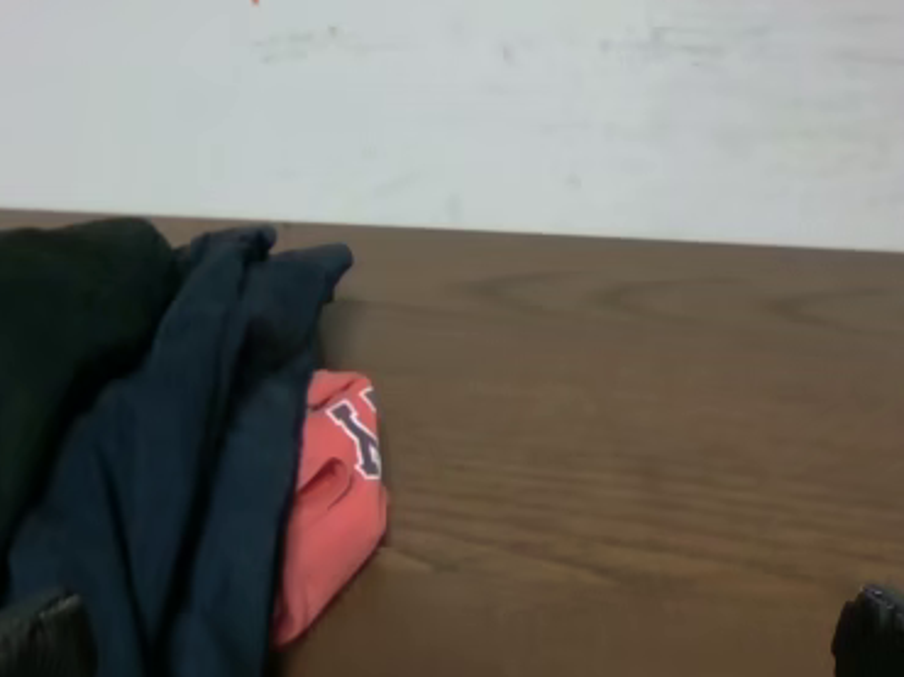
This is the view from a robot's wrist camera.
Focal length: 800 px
If the gripper were to line up with the red garment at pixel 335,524, would it shift left or right?
left
If the gripper were to line up with the dark fabric at pixel 157,521, would it shift left or right?
left
For this image, determine the depth of the dark fabric at pixel 157,521. (Unit: mm) No need to be exact.
243 mm
What's the forward offset of the red garment from the fingertips along the tool axis? (Unit: mm) No need to be exact.
175 mm
